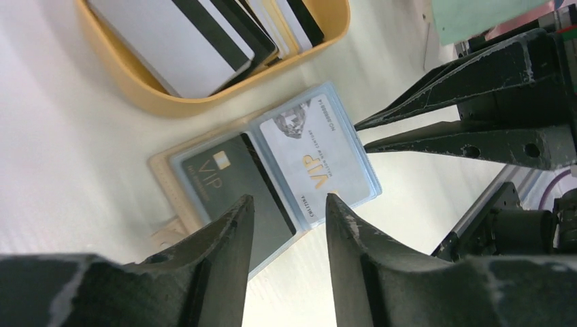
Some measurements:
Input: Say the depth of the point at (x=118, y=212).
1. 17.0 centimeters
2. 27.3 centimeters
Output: 1.
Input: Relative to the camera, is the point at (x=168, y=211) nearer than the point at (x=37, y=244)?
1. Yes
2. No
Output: 2.
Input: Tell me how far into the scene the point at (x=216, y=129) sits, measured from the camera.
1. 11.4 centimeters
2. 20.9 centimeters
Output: 2.
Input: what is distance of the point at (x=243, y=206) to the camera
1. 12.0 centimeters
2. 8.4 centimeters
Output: 1.
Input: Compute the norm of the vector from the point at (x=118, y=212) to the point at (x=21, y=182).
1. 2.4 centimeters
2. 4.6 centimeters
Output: 2.
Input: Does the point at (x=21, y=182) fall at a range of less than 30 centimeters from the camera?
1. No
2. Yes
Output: 2.
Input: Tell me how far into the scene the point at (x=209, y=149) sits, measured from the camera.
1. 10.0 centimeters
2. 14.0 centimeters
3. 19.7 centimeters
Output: 3.
